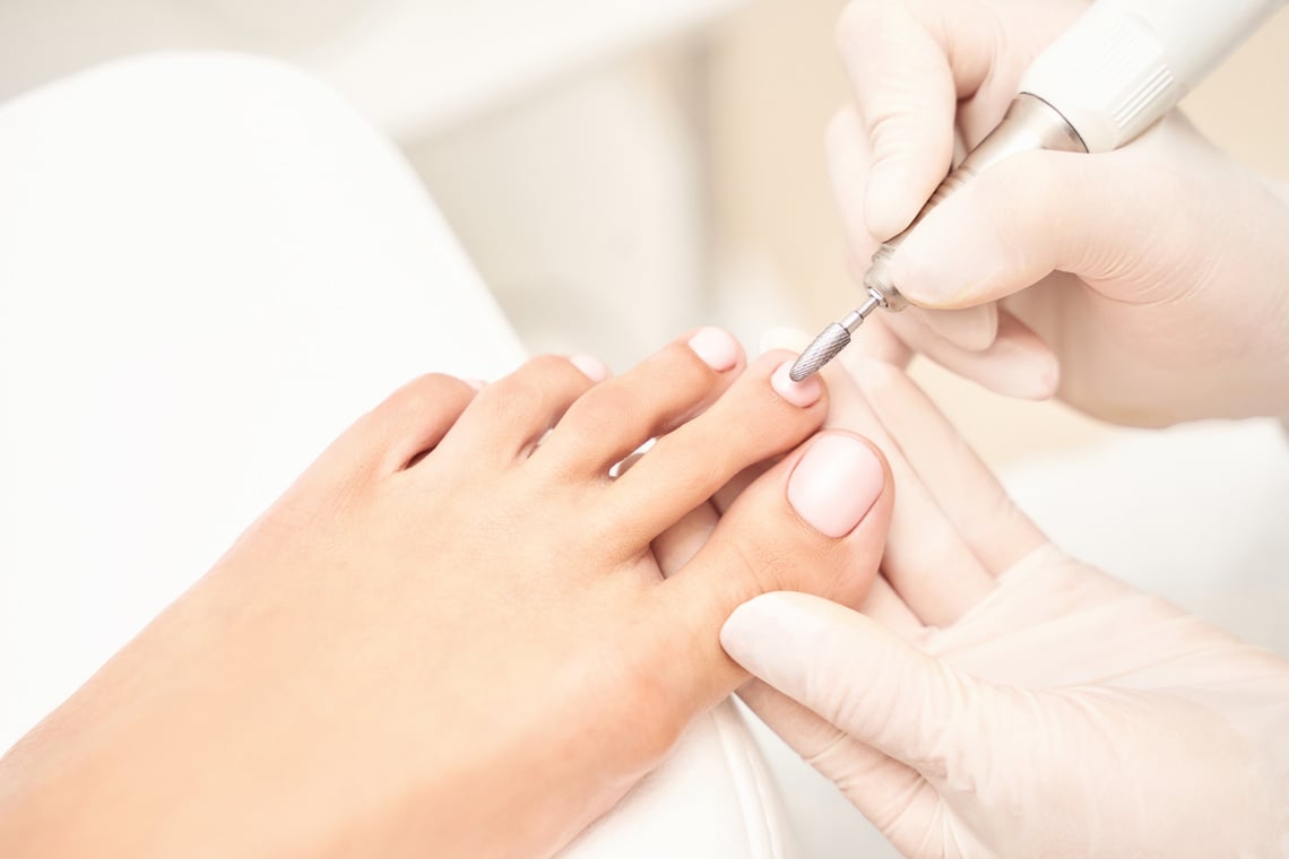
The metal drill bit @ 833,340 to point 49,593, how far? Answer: 12.0 cm
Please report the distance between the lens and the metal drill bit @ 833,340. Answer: 21.1 cm
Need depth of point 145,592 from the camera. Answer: 21.0 cm
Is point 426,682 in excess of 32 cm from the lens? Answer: no
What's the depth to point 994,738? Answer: 20.1 cm
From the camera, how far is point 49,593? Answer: 20.8 cm
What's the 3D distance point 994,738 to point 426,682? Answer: 7.9 cm
